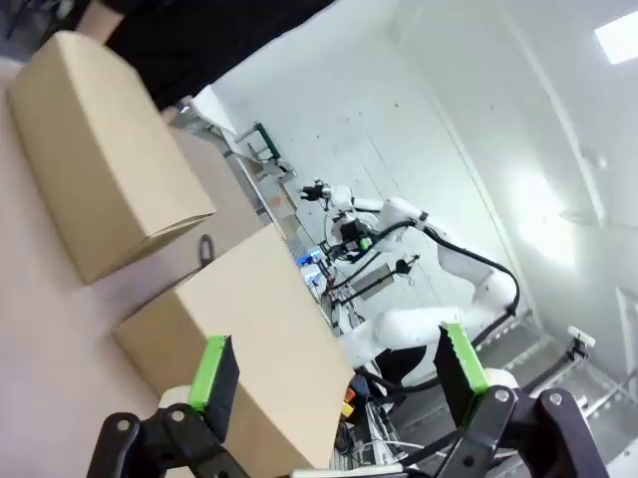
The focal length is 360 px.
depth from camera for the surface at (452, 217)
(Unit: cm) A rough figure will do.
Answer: About 375 centimetres.
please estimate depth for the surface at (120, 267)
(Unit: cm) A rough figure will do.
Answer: About 33 centimetres.
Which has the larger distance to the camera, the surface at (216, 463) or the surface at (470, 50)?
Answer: The surface at (470, 50).
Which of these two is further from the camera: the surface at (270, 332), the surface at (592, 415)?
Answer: The surface at (592, 415).
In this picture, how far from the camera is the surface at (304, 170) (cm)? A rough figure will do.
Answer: About 392 centimetres.
